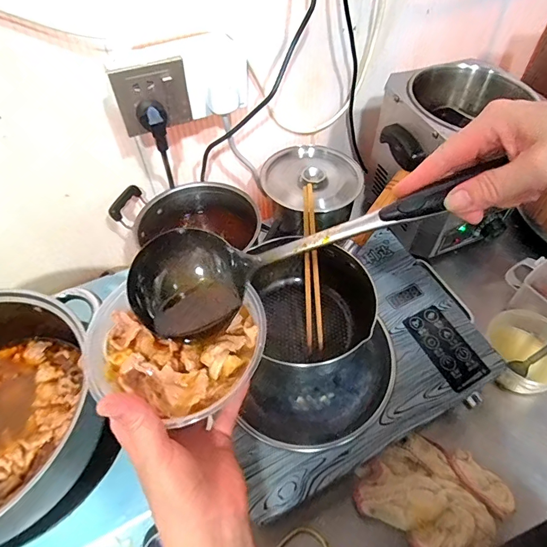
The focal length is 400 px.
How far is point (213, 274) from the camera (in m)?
0.280
